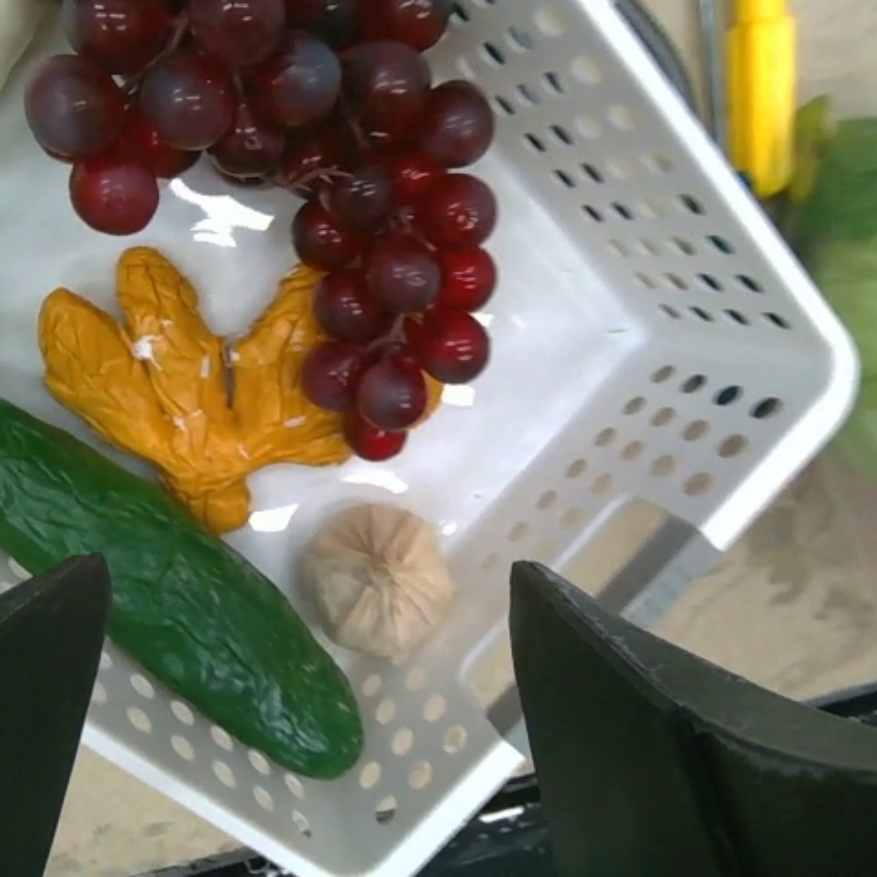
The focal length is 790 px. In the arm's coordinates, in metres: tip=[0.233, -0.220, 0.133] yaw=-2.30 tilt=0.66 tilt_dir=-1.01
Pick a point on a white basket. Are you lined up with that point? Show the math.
White basket: pixel (662, 393)
Where the gripper would land if it went straight down: (253, 455)
Offset right in the picture ≈ 0.134 m
Offset up in the picture ≈ 0.017 m
Picture right, in the arm's axes = (cos(yaw), sin(yaw)) = (cos(-2.30), sin(-2.30)) = (-0.666, -0.746)
Picture up, in the arm's axes = (-sin(yaw), cos(yaw)) = (0.746, -0.666)
Move = offset right × picture right + offset up × picture up = 0.134 × (-0.666, -0.746) + 0.017 × (0.746, -0.666) = (-0.077, -0.111) m
New position = tip + move = (0.233, -0.220) + (-0.077, -0.111) = (0.156, -0.331) m
Length of the move = √((-0.077)² + (-0.111)²) = 0.135 m
Lined up (within 0.02 m)? 0.135 ≥ 0.02, so no
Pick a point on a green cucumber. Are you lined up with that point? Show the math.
Green cucumber: pixel (209, 629)
Where the gripper would land if it went straight down: (253, 455)
Offset right in the picture ≈ -0.017 m
Offset up in the picture ≈ -0.043 m
Picture right, in the arm's axes = (cos(yaw), sin(yaw)) = (cos(-2.30), sin(-2.30)) = (-0.666, -0.746)
Picture up, in the arm's axes = (-sin(yaw), cos(yaw)) = (0.746, -0.666)
Move = offset right × picture right + offset up × picture up = -0.017 × (-0.666, -0.746) + (-0.043) × (0.746, -0.666) = (-0.021, 0.041) m
New position = tip + move = (0.233, -0.220) + (-0.021, 0.041) = (0.212, -0.179) m
Length of the move = √((-0.021)² + 0.041²) = 0.046 m
Lined up (within 0.02 m)? 0.046 ≥ 0.02, so no
